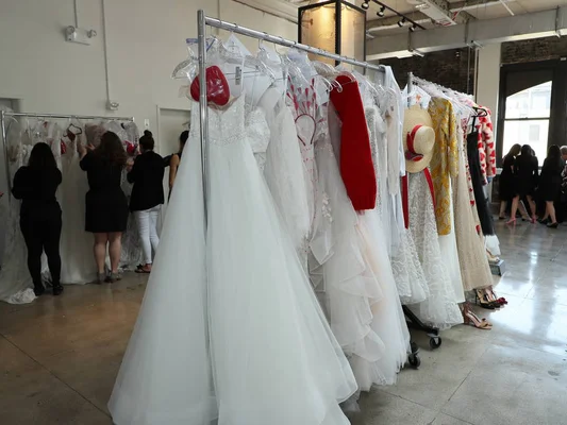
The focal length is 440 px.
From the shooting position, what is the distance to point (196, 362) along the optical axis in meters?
1.79

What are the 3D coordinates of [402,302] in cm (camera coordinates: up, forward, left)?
(-59, 285, -78)

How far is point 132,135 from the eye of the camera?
5.00 m

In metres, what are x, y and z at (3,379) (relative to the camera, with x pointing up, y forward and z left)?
(-1.03, 2.68, 1.71)

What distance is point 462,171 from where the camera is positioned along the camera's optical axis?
3.24 metres

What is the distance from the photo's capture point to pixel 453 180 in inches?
128

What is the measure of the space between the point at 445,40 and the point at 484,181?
6187 mm

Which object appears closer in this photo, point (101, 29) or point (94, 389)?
point (94, 389)

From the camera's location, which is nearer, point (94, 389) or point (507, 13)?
point (94, 389)

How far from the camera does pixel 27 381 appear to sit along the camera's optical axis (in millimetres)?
2654

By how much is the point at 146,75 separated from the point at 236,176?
14.1ft

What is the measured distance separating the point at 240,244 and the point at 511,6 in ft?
29.7

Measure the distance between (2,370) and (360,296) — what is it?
2350 mm

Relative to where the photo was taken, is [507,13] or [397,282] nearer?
[397,282]

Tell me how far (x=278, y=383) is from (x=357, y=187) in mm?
1000

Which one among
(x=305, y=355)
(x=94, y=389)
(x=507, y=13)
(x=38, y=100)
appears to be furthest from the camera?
(x=507, y=13)

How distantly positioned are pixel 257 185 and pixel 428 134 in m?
1.52

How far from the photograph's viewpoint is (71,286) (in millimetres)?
4569

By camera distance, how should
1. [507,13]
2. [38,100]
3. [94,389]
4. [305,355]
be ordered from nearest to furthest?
[305,355]
[94,389]
[38,100]
[507,13]

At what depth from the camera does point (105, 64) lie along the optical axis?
505 centimetres

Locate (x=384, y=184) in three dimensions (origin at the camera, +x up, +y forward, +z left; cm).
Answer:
(17, 258, -60)

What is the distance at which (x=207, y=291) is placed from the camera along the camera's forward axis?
1.78 metres

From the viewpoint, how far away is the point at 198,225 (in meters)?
1.80
